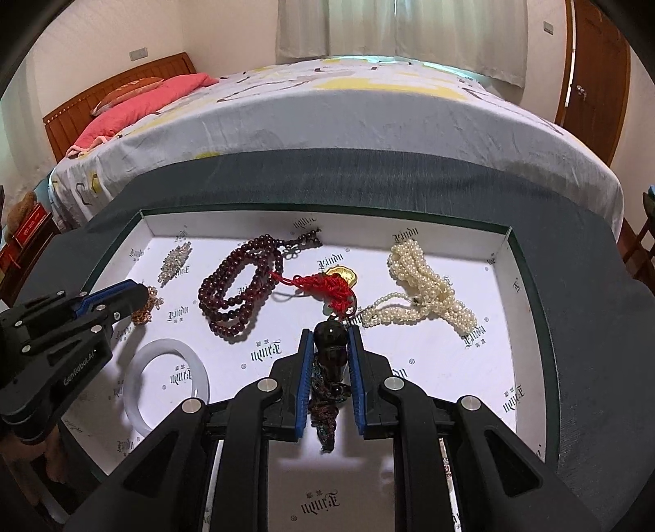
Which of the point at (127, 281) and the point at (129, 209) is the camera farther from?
the point at (129, 209)
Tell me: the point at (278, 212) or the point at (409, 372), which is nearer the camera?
the point at (409, 372)
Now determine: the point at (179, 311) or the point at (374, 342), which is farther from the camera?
the point at (179, 311)
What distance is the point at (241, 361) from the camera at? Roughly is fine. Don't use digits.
thirteen centimetres
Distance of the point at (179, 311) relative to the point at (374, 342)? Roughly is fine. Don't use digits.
fourteen centimetres
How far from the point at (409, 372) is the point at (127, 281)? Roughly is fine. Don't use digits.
twenty-one centimetres
